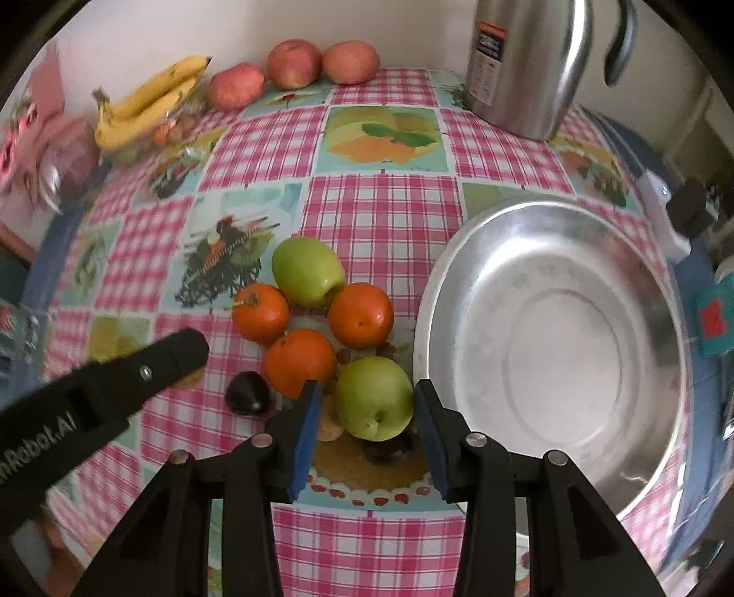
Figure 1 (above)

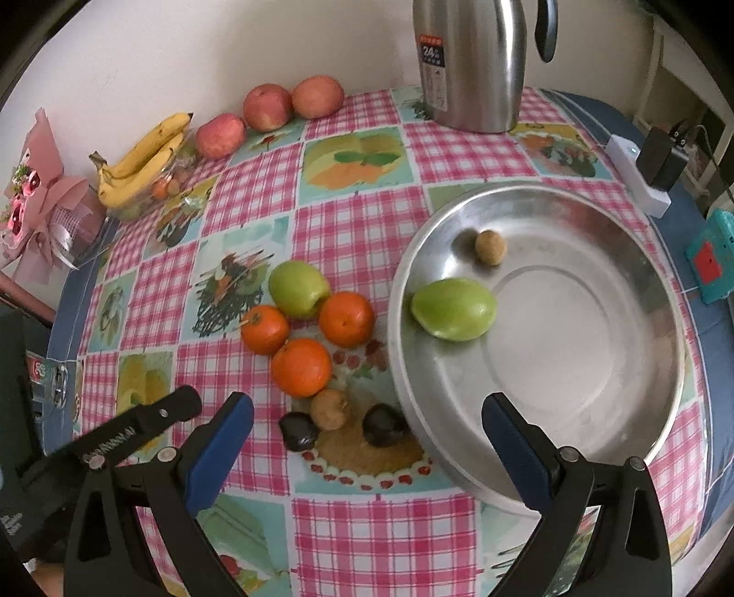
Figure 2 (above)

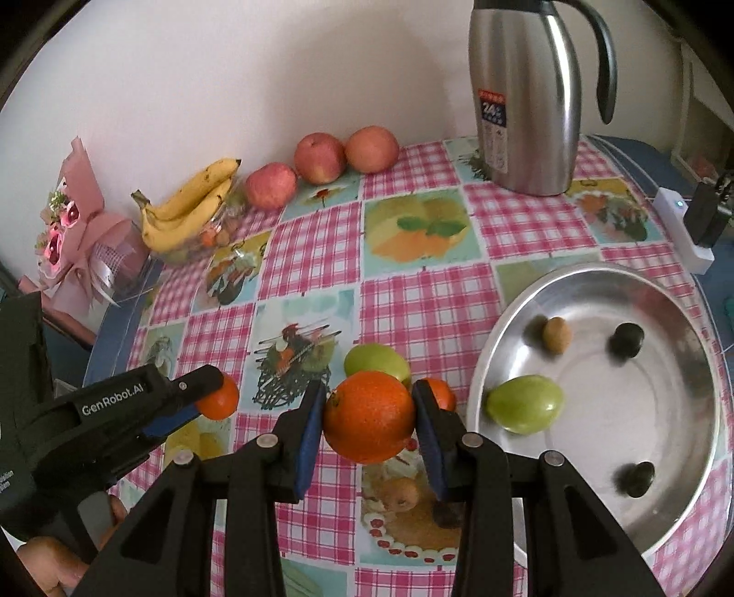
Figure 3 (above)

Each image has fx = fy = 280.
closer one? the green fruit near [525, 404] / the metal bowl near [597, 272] the green fruit
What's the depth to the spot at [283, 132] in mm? around 356 millimetres
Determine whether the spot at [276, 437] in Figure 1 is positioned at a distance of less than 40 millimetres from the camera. no
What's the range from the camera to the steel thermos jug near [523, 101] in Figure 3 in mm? around 176 millimetres
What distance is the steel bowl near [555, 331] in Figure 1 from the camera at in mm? around 165 millimetres
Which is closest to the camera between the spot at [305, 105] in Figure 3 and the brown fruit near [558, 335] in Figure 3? the brown fruit near [558, 335] in Figure 3
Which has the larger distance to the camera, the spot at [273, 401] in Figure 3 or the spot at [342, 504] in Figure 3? the spot at [273, 401] in Figure 3
